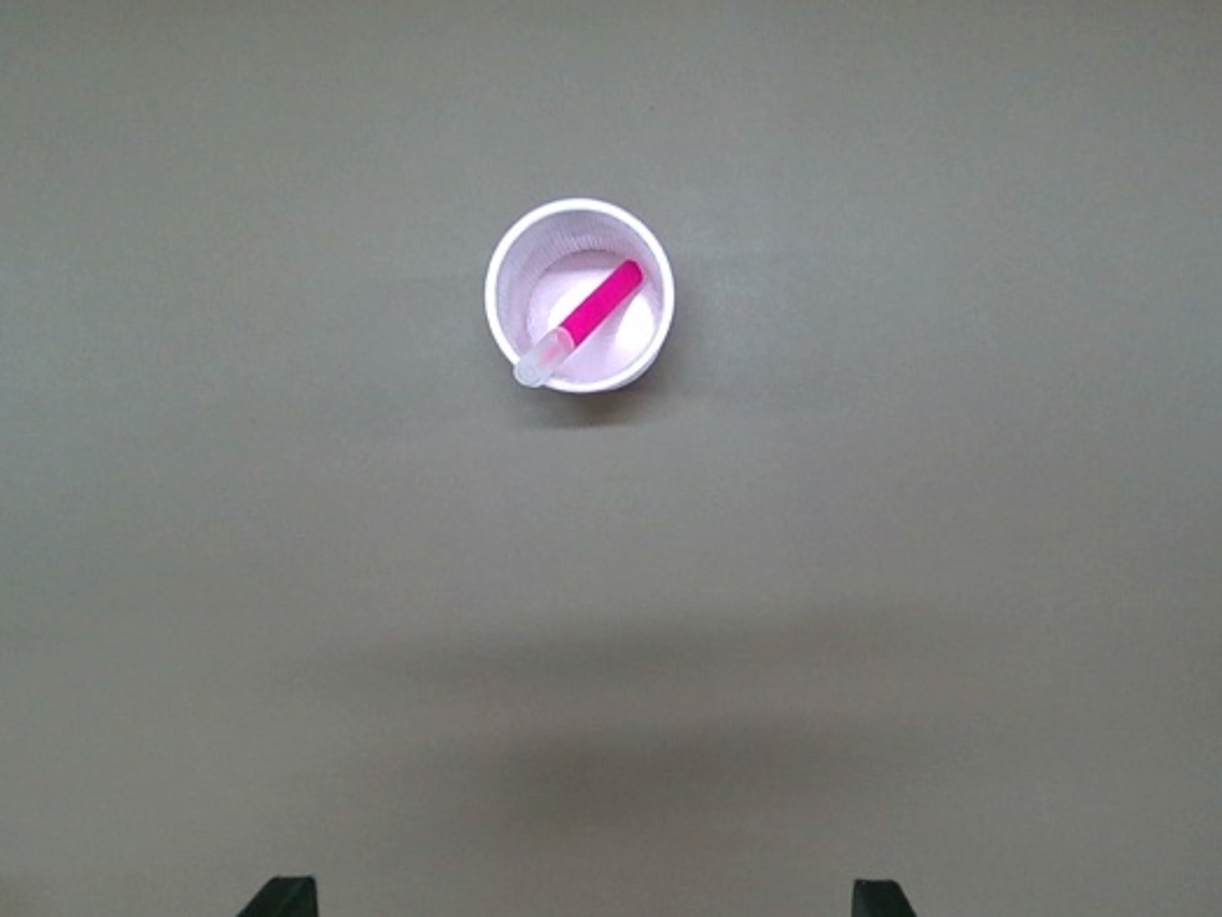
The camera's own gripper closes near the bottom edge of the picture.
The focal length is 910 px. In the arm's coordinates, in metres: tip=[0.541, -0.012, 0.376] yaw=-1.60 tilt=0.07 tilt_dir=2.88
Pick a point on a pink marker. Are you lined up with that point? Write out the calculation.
Pink marker: pixel (549, 355)
Where the gripper would land: (640, 563)
Gap right in the image ≈ -0.038 m
Gap up in the image ≈ 0.115 m
Image right, in the arm's axes = (cos(yaw), sin(yaw)) = (cos(-1.60), sin(-1.60)) = (-0.029, -1.000)
Image up, in the arm's axes = (-sin(yaw), cos(yaw)) = (1.000, -0.029)
Move = gap right × image right + gap up × image up = -0.038 × (-0.029, -1.000) + 0.115 × (1.000, -0.029) = (0.116, 0.035) m
New position = tip + move = (0.541, -0.012) + (0.116, 0.035) = (0.657, 0.023) m
Length of the move = √(0.116² + 0.035²) = 0.121 m
Lined up (within 0.02 m)? 0.121 ≥ 0.02, so no
